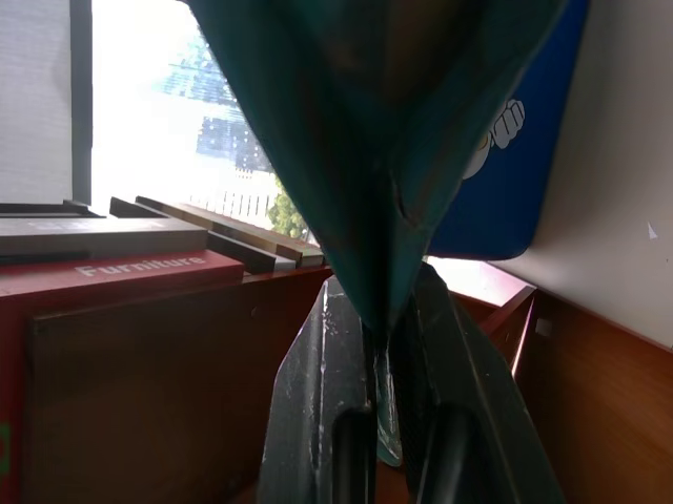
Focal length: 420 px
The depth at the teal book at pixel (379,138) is 66 mm.
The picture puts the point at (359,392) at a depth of 60 mm.
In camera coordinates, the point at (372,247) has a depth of 65 mm.
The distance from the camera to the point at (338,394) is 60 mm.
